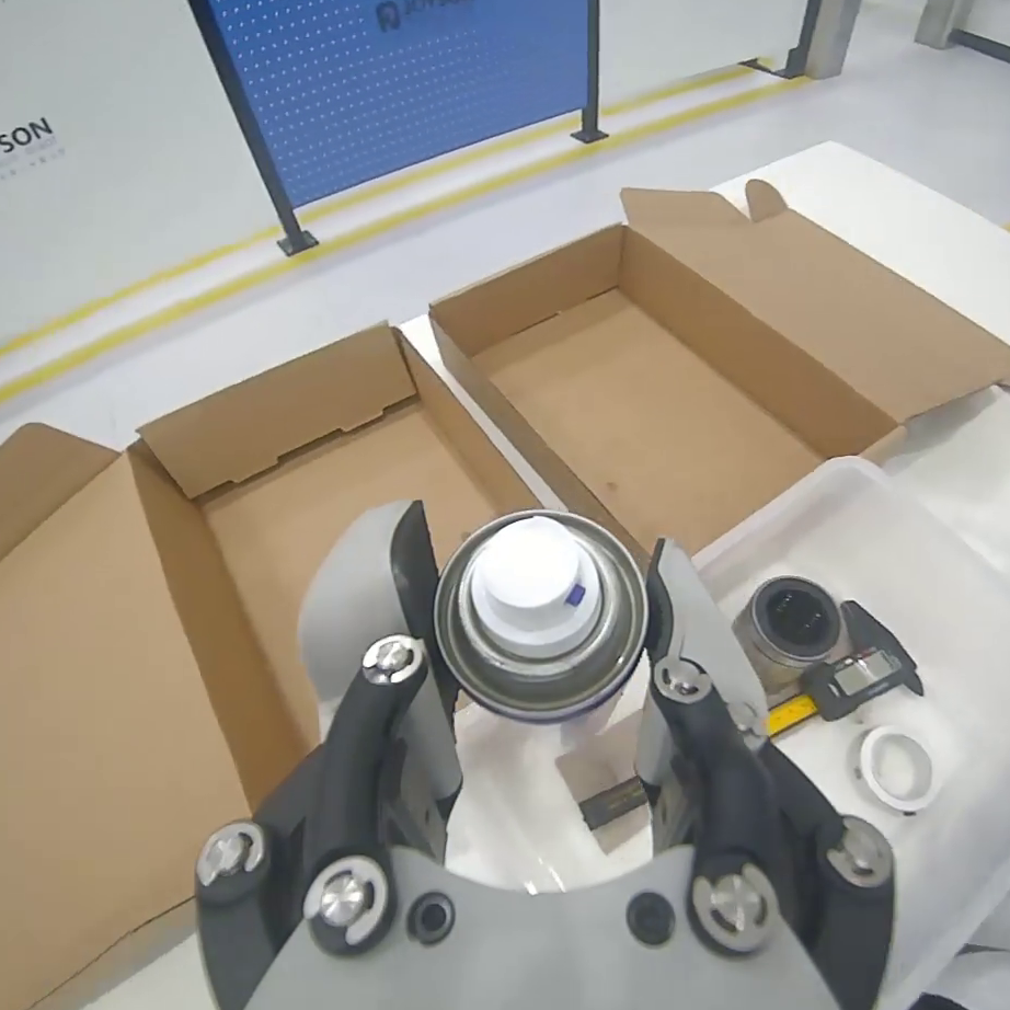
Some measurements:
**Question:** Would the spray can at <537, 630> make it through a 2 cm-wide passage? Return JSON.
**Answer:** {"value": false}

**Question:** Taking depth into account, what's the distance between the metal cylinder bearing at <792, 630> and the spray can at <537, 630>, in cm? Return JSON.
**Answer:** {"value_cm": 24.2}

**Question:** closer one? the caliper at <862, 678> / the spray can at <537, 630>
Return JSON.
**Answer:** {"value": "spray can"}

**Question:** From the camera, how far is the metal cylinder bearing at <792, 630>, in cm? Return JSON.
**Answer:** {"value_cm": 29.8}

